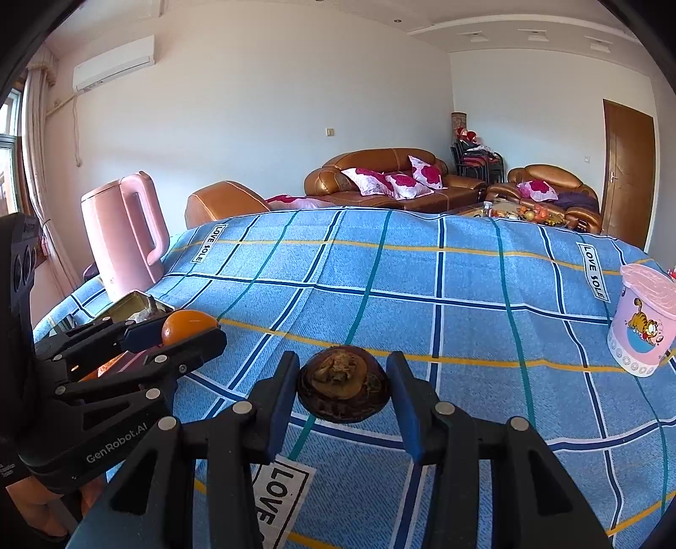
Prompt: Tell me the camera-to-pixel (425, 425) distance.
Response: 6.8 cm

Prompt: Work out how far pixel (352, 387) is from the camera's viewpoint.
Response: 10.0 cm

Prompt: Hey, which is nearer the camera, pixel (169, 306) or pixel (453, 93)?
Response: Pixel (169, 306)

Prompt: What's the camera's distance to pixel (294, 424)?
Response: 16.1 cm

